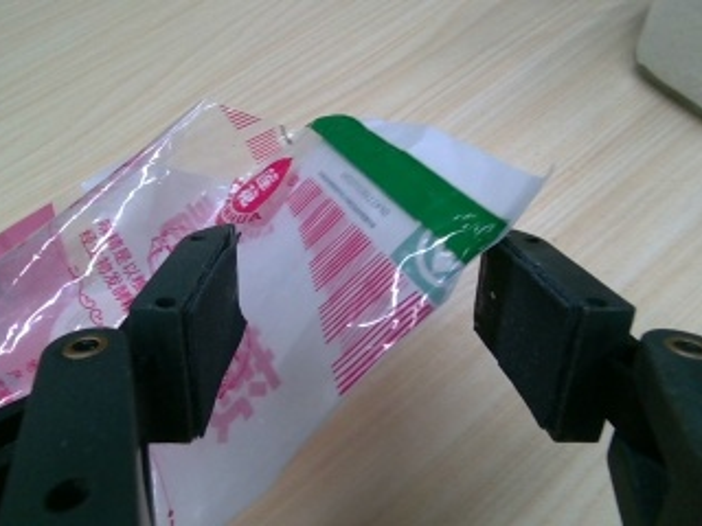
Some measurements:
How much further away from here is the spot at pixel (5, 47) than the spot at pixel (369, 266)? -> around 208 mm
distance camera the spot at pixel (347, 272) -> around 116 mm
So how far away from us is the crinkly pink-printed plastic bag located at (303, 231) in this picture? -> around 130 mm
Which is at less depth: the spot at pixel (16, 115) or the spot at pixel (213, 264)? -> the spot at pixel (213, 264)
